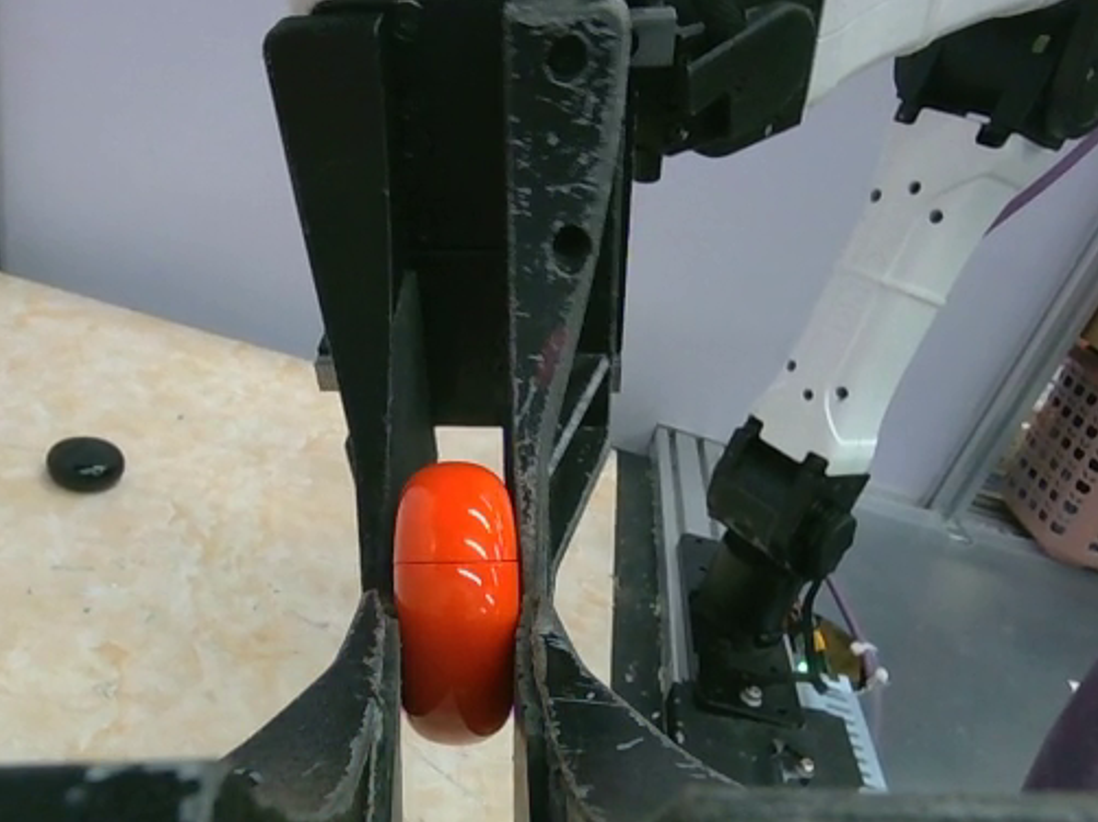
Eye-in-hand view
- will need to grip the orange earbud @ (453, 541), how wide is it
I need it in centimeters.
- 1.9 cm.
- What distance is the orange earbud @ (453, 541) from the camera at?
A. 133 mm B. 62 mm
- A. 133 mm
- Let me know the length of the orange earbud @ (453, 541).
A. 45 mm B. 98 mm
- A. 45 mm
